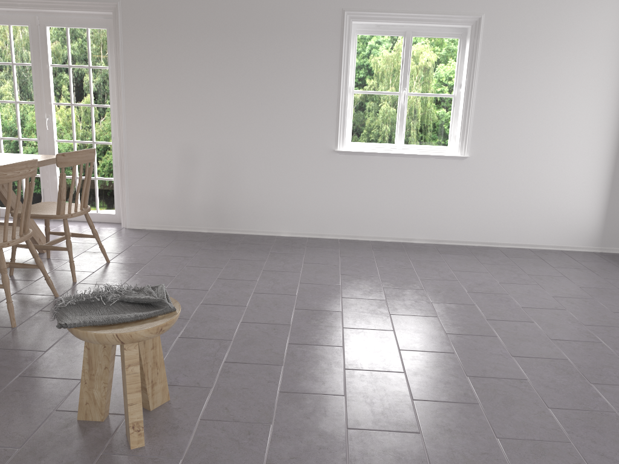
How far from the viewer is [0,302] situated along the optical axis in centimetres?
332

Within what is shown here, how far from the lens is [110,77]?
515 centimetres

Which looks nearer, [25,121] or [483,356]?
[483,356]

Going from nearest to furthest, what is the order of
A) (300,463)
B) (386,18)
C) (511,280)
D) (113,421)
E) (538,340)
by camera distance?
(300,463) < (113,421) < (538,340) < (511,280) < (386,18)

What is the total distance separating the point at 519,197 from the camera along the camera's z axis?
16.6ft

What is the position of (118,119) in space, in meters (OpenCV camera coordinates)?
(-1.81, -1.07, 5.08)

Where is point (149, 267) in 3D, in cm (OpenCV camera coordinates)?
(-123, 28, 412)

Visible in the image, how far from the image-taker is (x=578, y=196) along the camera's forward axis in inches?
198

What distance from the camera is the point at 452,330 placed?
3197mm

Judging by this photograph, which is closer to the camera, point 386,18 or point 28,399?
point 28,399

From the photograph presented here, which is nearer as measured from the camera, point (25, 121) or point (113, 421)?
point (113, 421)

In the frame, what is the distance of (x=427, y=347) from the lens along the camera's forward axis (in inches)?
117

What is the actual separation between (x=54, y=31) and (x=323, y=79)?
103 inches

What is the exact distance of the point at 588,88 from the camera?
4.80m

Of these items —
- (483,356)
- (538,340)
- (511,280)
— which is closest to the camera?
(483,356)

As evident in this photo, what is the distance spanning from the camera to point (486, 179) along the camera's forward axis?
16.5 ft

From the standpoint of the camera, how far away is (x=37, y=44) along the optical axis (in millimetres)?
5112

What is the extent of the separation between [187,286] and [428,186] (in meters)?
2.51

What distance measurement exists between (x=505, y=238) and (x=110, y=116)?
402cm

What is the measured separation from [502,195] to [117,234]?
365cm

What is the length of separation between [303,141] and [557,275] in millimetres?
2482

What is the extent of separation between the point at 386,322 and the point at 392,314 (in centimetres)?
15

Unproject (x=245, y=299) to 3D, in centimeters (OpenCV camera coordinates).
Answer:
(-42, 45, 355)
